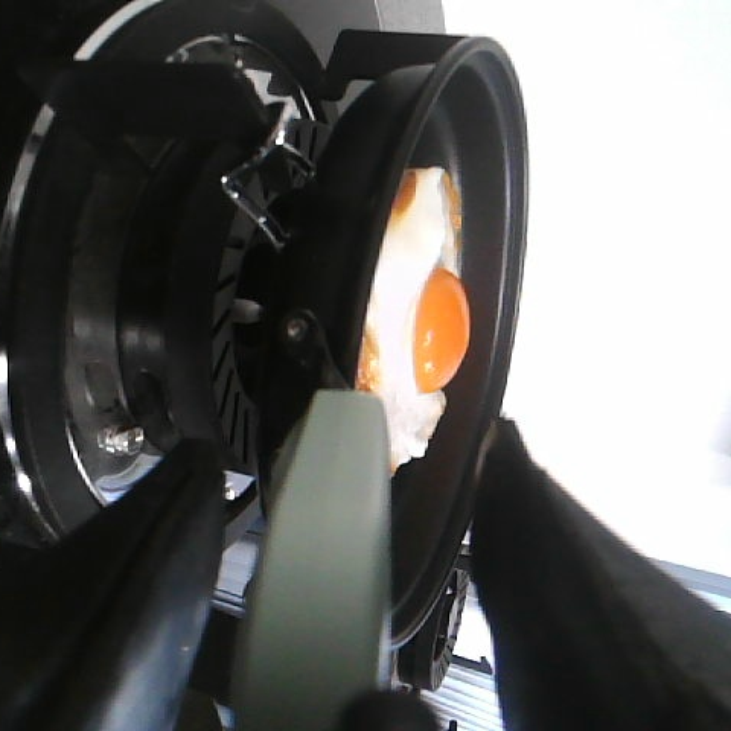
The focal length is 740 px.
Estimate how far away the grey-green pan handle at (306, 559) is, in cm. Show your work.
True size: about 1.4 cm
Endpoints: (256, 559), (388, 560)
Size in the image = sqrt((388 - 256)^2 + (560 - 559)^2) = 132 px
Depth = focal length * true size / size in the image = 740 * 1.4 / 132 = 7.8 cm
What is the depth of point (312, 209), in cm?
16.0
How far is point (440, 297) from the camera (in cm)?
23.5
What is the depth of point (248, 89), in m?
0.14
